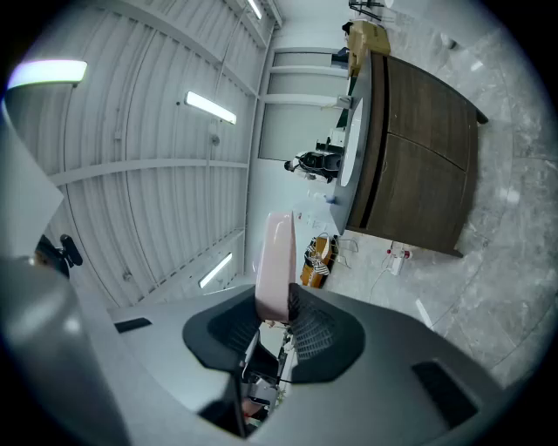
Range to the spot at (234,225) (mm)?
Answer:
3838 mm
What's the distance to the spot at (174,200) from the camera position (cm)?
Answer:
179 cm
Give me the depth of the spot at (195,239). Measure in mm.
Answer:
2463 mm
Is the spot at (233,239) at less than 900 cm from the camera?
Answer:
yes
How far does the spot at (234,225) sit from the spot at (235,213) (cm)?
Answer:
36 cm
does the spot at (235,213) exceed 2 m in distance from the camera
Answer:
yes
